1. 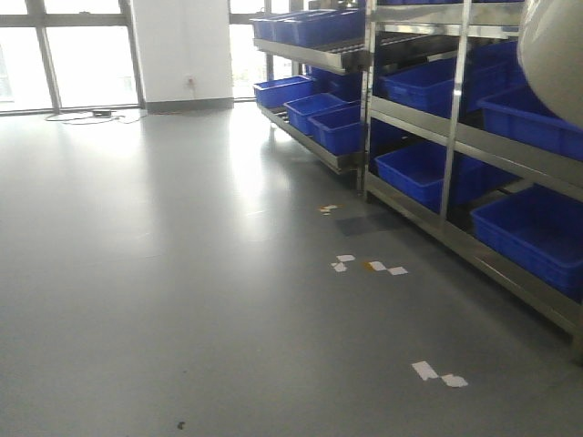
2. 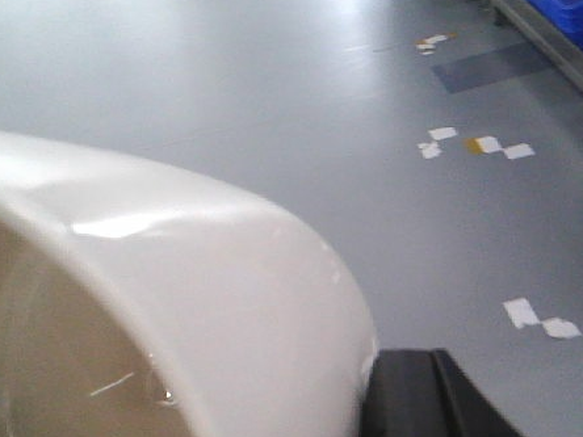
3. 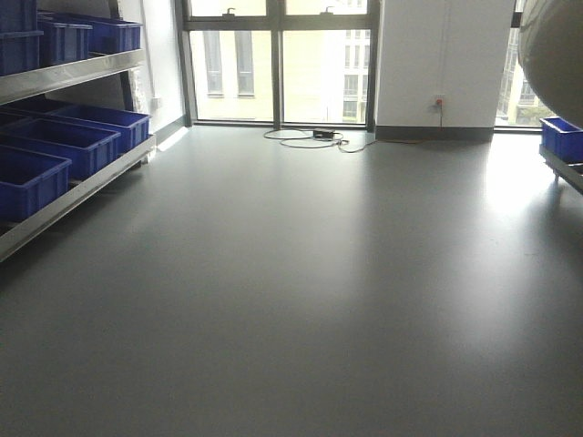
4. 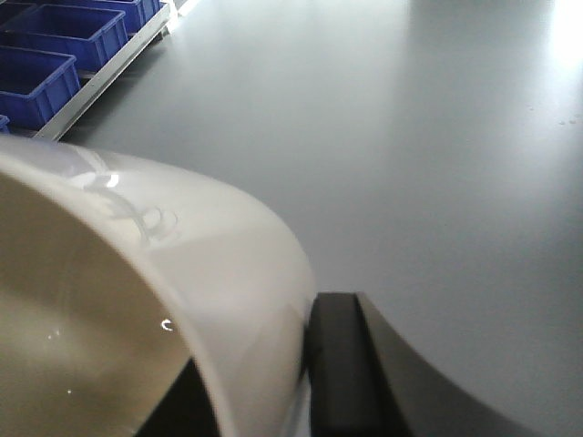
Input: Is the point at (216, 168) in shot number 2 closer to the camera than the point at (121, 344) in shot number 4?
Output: no
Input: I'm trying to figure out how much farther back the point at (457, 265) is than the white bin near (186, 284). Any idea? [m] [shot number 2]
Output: 1.32 meters
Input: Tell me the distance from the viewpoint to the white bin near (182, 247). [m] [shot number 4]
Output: 0.08 meters
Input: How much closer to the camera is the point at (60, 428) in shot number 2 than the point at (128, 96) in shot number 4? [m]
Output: 2.16 meters
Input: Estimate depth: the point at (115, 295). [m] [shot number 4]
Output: 0.16 meters
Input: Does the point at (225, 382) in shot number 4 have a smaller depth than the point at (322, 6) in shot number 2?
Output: yes
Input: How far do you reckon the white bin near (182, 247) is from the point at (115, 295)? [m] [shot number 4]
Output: 0.09 meters
